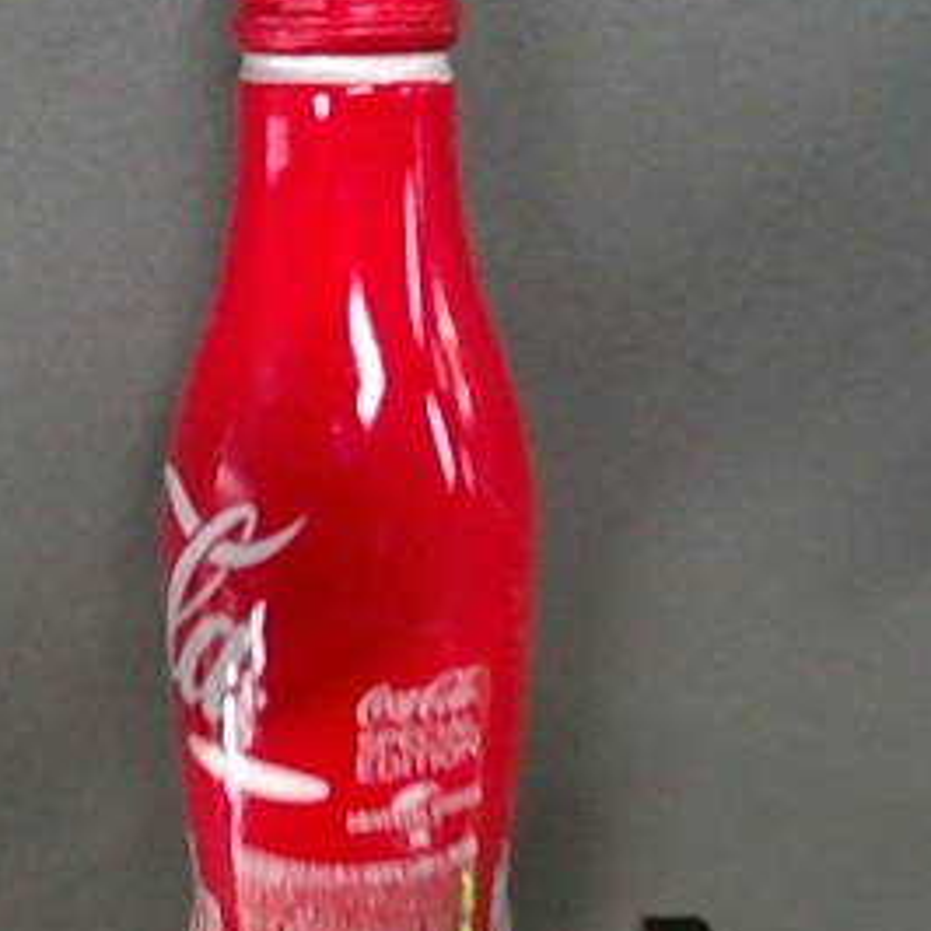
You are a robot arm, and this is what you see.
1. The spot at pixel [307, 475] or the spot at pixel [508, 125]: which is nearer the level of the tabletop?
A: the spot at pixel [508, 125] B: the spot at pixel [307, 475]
A
